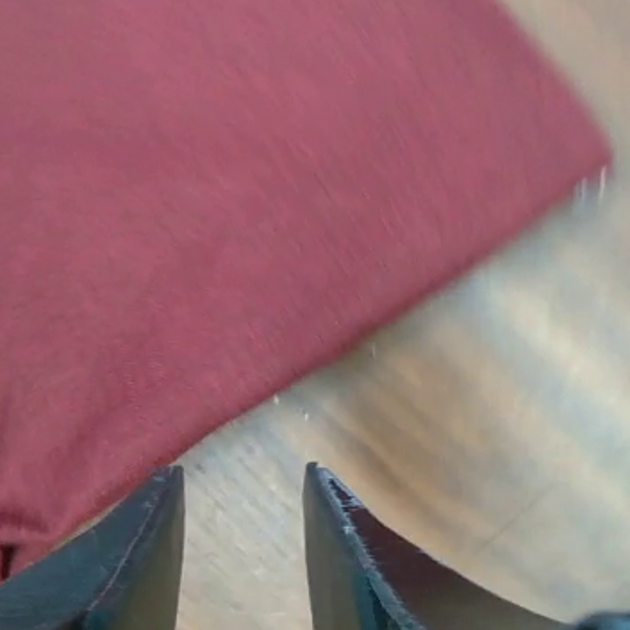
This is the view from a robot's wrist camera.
how far ahead along the gripper direction is the cloth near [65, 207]
(in cm)
Answer:
approx. 13.6 cm
Could you work out how far sideways the hand must move to line up with the cloth? (in cm)
Answer:
left: 6.6 cm
